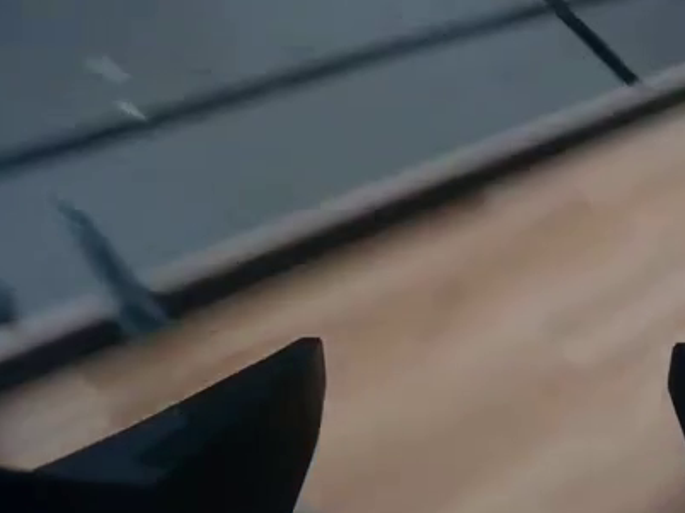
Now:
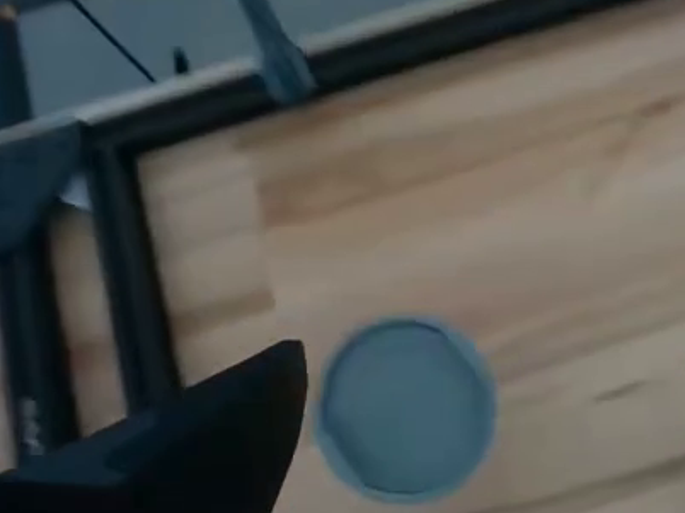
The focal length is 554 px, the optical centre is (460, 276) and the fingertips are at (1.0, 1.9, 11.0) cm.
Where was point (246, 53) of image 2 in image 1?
[87, 292]
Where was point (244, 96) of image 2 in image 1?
[92, 335]
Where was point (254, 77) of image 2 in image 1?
[102, 317]
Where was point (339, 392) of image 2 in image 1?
out of view
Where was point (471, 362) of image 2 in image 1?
out of view
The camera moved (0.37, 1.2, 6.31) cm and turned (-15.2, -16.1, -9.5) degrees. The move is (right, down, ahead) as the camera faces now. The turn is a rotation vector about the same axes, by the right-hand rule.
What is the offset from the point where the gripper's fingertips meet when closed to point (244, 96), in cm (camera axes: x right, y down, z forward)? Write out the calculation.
Same point in image 1: (92, 335)
Lens distortion: small
With the camera's turn undone = (92, 335) rotated by (15.2, 16.1, 9.5) degrees = (288, 146)
Disparity in y = 146 − 96 = 50 px
Pixels from centre = 146 − 276 = -130 px
Depth = (focal length × move down − pixels from centre × move ahead) ÷ disparity = (554 × 1.2 − (-130) × 6.31) ÷ 50 = (664.8 − (-820.3)) ÷ 50 = 1485.1 ÷ 50 = 29.7 cm
Right of the camera ≈ -11.7 cm
Down from the camera ≈ -9.7 cm
From the fingertips = (right, down, depth) − fingertips = (-11.7, -9.7, 29.7) − (1.0, 1.9, 11.0) = (-12.7, -11.6, 18.7) cm
If I closed now, would that point be between the fingertips? no
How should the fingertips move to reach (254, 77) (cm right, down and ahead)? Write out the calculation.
Same point in image 1: (102, 317)
Lens distortion: small
With the camera's turn undone = (102, 317) rotated by (15.2, 16.1, 9.5) degrees = (297, 130)
Disparity in y = 130 − 77 = 53 px
Pixels from centre = 130 − 276 = -146 px
Depth = (focal length × move down − pixels from centre × move ahead) ÷ disparity = (554 × 1.2 − (-146) × 6.31) ÷ 53 = (664.8 − (-921.26)) ÷ 53 = 1586.06 ÷ 53 = 29.9 cm
Right of the camera ≈ -11.3 cm
Down from the camera ≈ -10.9 cm
From the fingertips = (right, down, depth) − fingertips = (-11.3, -10.9, 29.9) − (1.0, 1.9, 11.0) = (-12.3, -12.8, 18.9) cm
If I closed now, would that point be between the fingertips? no
